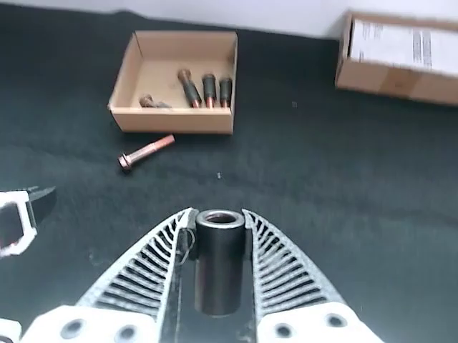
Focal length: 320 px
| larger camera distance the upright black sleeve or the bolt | The bolt |
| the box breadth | 16.6 cm |
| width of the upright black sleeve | 1.8 cm |
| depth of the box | 42.4 cm |
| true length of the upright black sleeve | 4.1 cm |
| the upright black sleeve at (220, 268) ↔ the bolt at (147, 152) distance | 31.8 cm |
